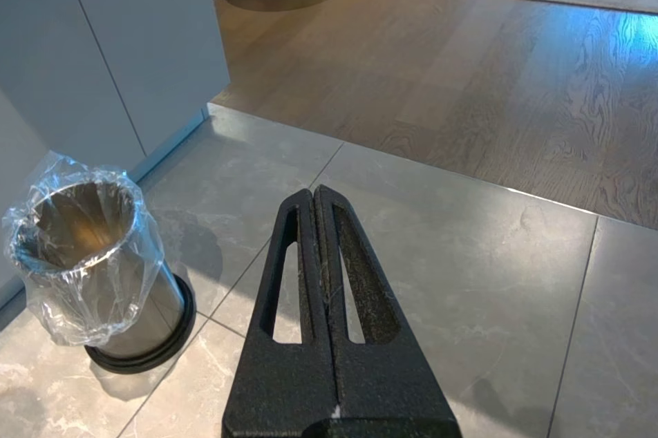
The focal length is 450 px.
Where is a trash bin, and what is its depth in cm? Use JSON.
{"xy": [100, 273], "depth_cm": 63.5}
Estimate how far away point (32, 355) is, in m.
0.869
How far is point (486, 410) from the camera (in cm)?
71.0
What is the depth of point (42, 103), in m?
0.803
